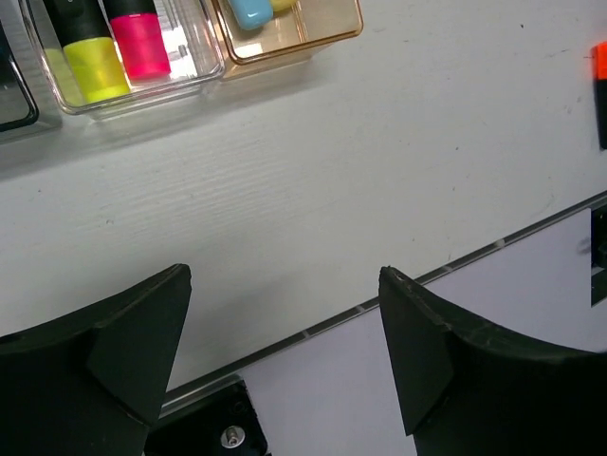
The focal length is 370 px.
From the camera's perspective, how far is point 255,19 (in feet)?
0.760

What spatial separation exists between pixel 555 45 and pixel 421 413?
1.289 ft

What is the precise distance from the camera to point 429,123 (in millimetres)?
313

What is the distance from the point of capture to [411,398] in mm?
107

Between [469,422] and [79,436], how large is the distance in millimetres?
80

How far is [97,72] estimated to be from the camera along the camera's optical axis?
0.209 meters

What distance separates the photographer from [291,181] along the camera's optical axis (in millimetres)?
281

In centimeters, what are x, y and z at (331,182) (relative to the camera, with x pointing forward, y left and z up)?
(29.2, -2.8, 3.8)

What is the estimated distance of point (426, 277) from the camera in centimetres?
34.4

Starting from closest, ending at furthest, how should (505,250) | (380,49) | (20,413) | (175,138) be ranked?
1. (20,413)
2. (175,138)
3. (380,49)
4. (505,250)

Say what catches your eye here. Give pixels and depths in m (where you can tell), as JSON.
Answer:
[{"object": "metal strip", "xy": [314, 331], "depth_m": 0.312}, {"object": "light-blue marker", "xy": [251, 11]}, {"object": "clear tray", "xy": [204, 76]}]

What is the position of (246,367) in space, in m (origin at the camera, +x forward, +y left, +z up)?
(0.295, 0.040, -0.107)

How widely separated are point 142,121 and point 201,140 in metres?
0.038

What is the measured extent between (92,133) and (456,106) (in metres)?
0.284

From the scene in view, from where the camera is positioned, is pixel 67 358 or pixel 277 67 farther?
pixel 277 67

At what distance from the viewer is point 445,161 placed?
32.6cm

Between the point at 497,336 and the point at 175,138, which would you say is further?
the point at 175,138

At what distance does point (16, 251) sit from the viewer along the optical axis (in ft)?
0.747
